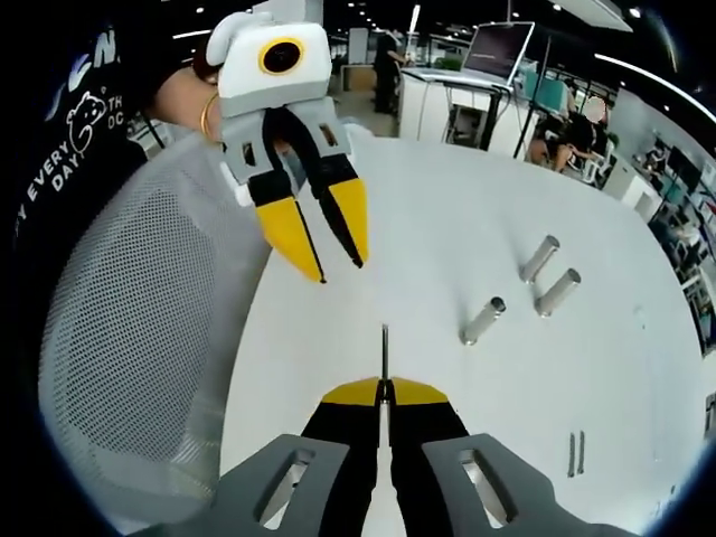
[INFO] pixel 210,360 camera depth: 8.7 in
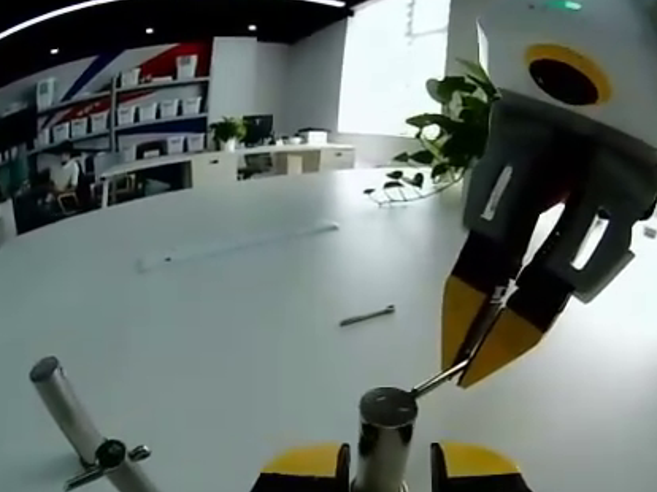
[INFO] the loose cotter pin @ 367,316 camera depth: 10.7 in
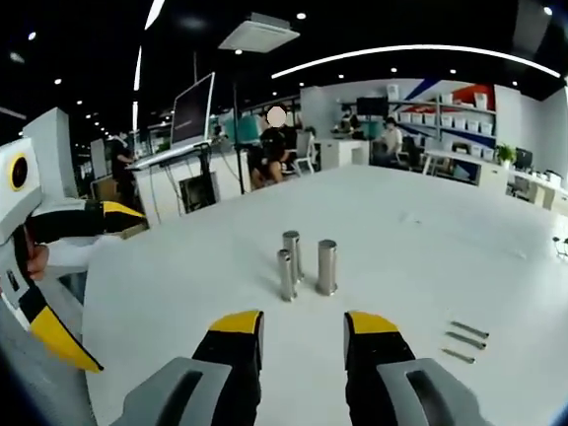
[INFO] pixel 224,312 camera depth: 8.1 in
